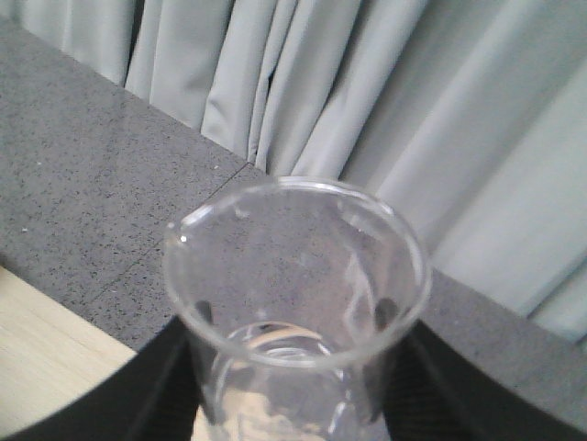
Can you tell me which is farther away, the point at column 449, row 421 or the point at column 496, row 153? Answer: the point at column 496, row 153
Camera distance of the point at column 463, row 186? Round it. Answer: 0.53 m
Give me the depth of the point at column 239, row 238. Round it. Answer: 0.09 m
